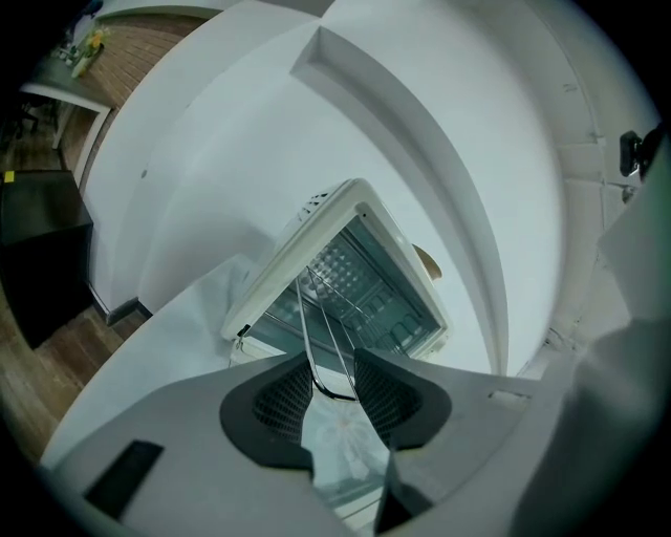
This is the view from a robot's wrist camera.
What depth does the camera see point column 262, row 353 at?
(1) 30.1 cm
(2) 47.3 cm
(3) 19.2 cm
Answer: 3
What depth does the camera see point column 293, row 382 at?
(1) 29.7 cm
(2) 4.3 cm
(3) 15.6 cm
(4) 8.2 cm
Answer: 4
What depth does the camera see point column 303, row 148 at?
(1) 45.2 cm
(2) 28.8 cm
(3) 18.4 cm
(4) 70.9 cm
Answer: 1
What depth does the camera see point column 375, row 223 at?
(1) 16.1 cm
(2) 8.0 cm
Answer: 1
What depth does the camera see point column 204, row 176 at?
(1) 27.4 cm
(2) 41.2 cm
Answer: 2
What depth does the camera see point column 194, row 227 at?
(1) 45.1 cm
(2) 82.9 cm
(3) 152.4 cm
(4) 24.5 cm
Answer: 1
